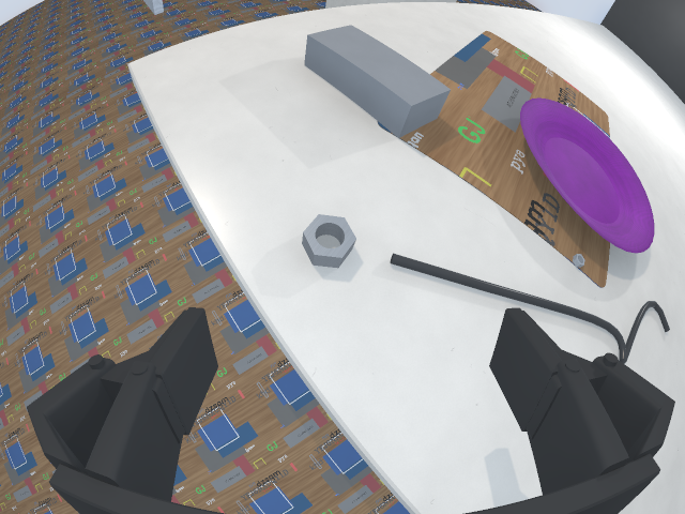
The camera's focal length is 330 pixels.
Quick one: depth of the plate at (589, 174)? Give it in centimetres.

From where the picture was taken, the plate at (589, 174) is about 27.4 centimetres away.

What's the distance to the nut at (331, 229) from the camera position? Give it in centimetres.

The z-distance from the camera to the nut at (331, 229) is 19.1 centimetres.

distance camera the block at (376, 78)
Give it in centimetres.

From where the picture was taken, the block at (376, 78) is about 22.3 centimetres away.

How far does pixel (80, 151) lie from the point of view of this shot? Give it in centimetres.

From where the picture was taken, pixel (80, 151) is about 95.7 centimetres away.

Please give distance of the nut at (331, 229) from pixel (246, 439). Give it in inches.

Going straight from the nut at (331, 229) to pixel (246, 439) covers 27.5 inches.

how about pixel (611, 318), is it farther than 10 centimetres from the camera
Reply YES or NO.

YES

